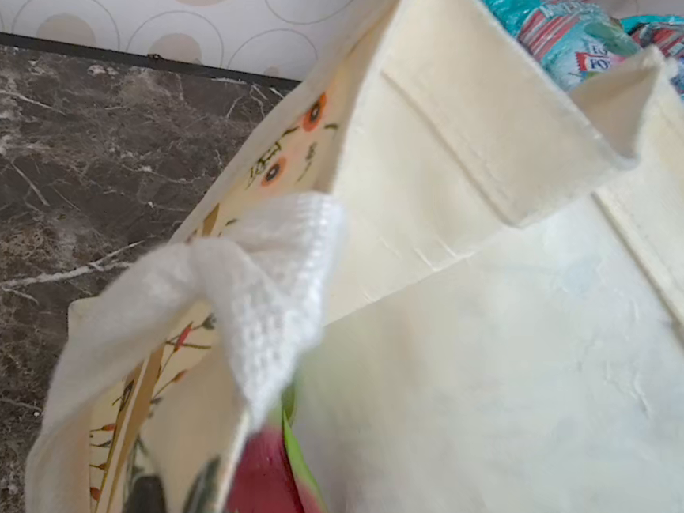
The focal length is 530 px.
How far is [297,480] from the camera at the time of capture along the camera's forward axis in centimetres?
27.0

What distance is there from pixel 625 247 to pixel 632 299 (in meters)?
0.018

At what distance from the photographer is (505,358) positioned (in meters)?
0.240

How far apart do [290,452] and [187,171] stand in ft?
0.794

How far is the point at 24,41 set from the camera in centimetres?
40.6

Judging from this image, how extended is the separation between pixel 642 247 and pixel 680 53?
1.121ft

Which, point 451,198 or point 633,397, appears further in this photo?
point 633,397

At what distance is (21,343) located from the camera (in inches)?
11.88

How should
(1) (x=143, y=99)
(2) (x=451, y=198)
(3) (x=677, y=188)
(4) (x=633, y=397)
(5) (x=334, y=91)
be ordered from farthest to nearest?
(1) (x=143, y=99), (4) (x=633, y=397), (3) (x=677, y=188), (2) (x=451, y=198), (5) (x=334, y=91)

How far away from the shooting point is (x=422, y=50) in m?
0.139

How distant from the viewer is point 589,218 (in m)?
0.207

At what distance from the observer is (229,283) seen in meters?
0.079

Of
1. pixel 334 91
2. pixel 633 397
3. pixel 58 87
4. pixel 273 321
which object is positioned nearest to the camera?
pixel 273 321

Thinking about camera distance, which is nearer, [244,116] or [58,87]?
[58,87]

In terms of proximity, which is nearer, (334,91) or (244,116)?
(334,91)

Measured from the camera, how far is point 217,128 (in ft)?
1.554

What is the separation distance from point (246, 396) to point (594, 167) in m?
0.112

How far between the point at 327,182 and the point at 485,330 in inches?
6.14

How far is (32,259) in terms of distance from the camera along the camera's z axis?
0.328 m

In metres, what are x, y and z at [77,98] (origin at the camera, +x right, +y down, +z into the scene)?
(-0.223, -0.126, 0.406)

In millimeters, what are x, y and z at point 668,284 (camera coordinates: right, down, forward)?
(98, 6, 212)

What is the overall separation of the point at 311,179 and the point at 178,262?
30 mm

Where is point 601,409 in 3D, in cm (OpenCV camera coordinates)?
(8.6, 4.9, 23.4)
